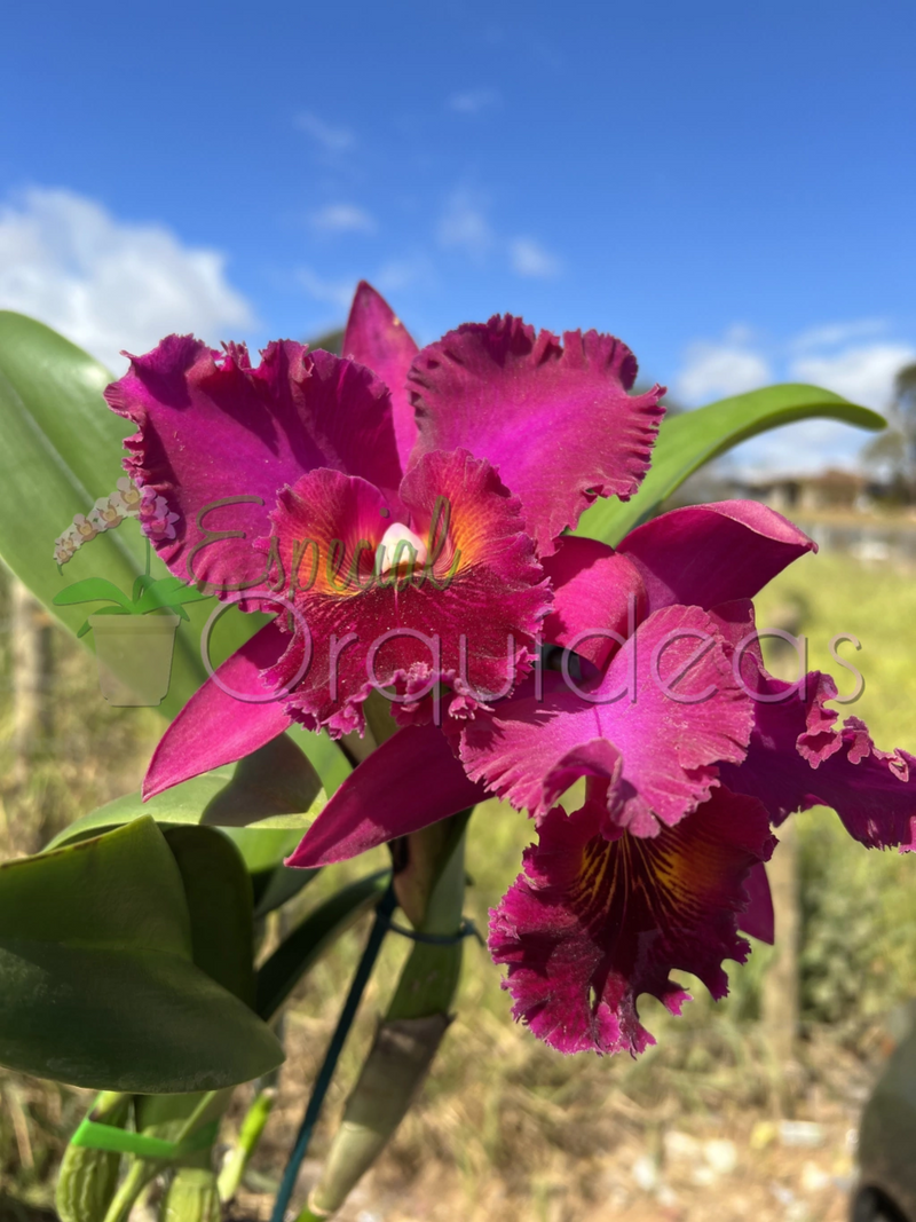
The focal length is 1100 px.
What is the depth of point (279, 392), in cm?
28.6
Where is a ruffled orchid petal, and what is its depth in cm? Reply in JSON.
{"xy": [623, 728], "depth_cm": 25.1}
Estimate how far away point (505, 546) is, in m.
0.274
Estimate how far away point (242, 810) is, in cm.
29.8
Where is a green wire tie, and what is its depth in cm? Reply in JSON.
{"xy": [142, 1142], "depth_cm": 33.0}
